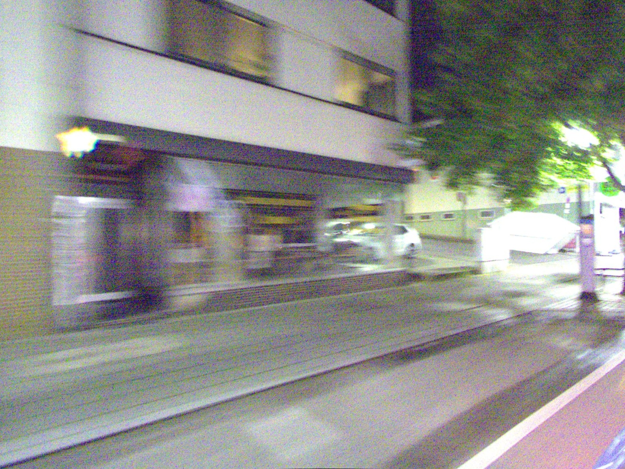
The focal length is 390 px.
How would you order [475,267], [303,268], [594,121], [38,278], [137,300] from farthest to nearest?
[475,267], [303,268], [137,300], [594,121], [38,278]

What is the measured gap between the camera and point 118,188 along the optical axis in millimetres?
8394

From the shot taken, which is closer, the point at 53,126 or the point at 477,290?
the point at 53,126

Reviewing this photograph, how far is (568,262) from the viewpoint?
15.7 meters

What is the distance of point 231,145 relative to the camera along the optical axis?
7.13 meters

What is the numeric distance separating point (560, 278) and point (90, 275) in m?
12.3

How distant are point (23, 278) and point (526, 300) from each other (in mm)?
9051

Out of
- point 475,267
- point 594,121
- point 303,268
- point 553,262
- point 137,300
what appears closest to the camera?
point 594,121

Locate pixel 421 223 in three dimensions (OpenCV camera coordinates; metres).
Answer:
(8.53, -0.81, 29.99)

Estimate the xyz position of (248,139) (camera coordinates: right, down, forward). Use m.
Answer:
(-1.24, -1.79, 7.65)

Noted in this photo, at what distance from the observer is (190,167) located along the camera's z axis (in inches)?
274

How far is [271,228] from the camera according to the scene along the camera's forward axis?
13628 millimetres

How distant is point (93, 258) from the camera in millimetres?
8065

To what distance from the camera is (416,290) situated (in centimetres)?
935

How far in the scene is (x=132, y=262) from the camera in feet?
28.0

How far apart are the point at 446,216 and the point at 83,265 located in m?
25.1

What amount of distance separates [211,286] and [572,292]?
8.26 meters

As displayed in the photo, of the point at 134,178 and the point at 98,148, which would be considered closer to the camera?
the point at 98,148

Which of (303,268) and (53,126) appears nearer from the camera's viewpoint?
(53,126)

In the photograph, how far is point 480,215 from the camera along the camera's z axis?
26220 mm

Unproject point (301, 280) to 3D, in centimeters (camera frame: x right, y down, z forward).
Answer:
(-23, 95, 836)

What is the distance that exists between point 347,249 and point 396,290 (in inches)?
76.3

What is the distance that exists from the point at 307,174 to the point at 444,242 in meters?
15.4
